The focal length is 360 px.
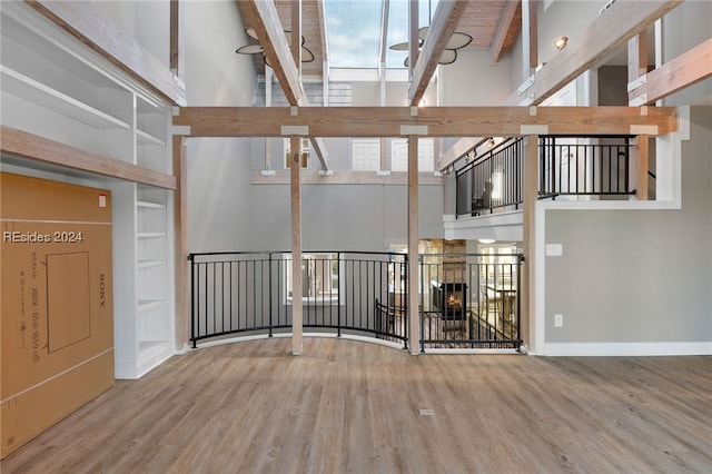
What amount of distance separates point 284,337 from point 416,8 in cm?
396

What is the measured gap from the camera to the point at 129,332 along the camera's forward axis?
3.41 metres

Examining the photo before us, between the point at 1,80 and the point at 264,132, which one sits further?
the point at 264,132

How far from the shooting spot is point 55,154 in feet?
7.56

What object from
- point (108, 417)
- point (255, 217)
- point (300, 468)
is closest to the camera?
point (300, 468)

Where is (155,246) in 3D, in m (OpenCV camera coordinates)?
(-2.36, 0.11, 4.18)

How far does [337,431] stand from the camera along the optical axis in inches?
97.0

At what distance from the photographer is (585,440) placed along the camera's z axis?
2363 mm

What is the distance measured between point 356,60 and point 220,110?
216 inches

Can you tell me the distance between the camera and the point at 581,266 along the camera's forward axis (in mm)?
4012

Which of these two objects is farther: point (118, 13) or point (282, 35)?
point (118, 13)

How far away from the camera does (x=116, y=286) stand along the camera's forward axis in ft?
11.2

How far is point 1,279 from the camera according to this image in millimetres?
2223

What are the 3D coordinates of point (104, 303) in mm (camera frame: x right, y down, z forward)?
(-2247, 590, 3172)

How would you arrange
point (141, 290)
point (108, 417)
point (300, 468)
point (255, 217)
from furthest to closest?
point (255, 217) → point (141, 290) → point (108, 417) → point (300, 468)

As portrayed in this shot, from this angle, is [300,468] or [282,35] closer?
[300,468]

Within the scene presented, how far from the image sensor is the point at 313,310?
823 centimetres

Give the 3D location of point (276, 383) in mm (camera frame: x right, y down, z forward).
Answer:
(-730, 1343, 3266)

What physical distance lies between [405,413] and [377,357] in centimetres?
123

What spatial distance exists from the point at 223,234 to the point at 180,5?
3592 millimetres

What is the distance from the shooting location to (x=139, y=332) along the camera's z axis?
3.89 m

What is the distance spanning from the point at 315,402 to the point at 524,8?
490 centimetres

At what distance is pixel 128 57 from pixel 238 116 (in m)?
1.21
